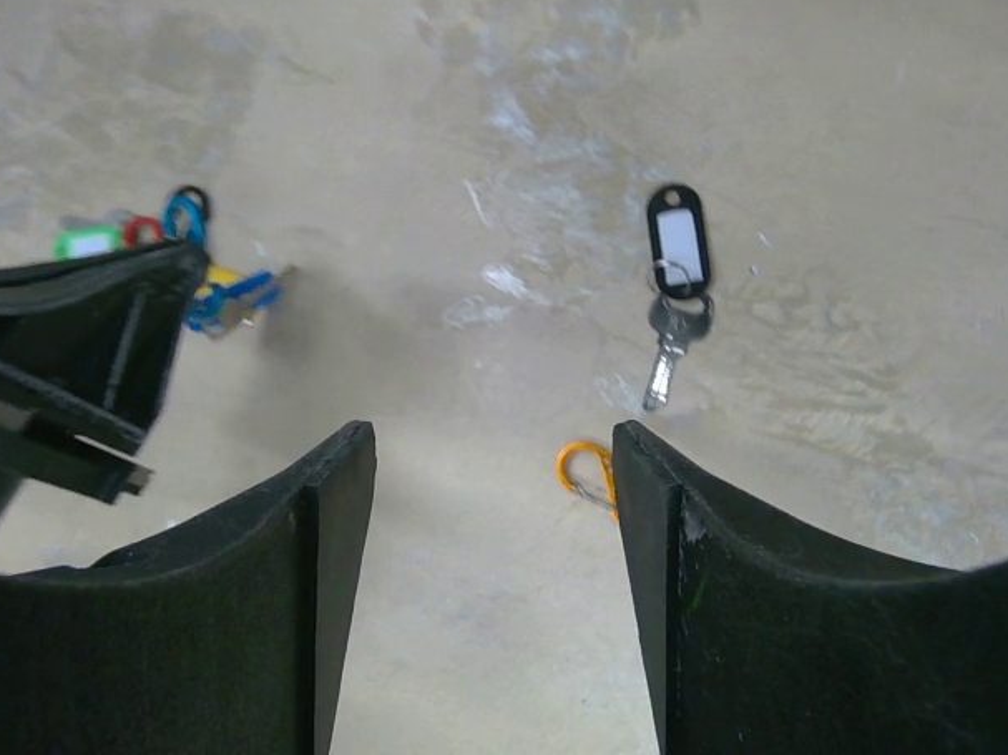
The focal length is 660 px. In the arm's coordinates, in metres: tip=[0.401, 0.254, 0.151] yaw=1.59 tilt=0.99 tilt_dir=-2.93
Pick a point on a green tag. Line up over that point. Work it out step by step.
Green tag: at (105, 236)
Spot straight below the gripper: (586, 422)
Offset right in the picture ~ -0.257 m
Offset up in the picture ~ 0.101 m
Picture right, in the arm's axes = (cos(yaw), sin(yaw)) = (cos(1.59), sin(1.59)) = (-0.019, 1.000)
Picture up, in the arm's axes = (-sin(yaw), cos(yaw)) = (-1.000, -0.019)
Move = offset right * picture right + offset up * picture up = -0.257 * (-0.019, 1.000) + 0.101 * (-1.000, -0.019) = (-0.096, -0.259) m
New position = tip + move = (0.401, 0.254) + (-0.096, -0.259) = (0.305, -0.005) m
Distance to move = sqrt((-0.096)**2 + (-0.259)**2) = 0.276 m
Lined up before the move (within 0.02 m)? 0.276 >= 0.02, so no
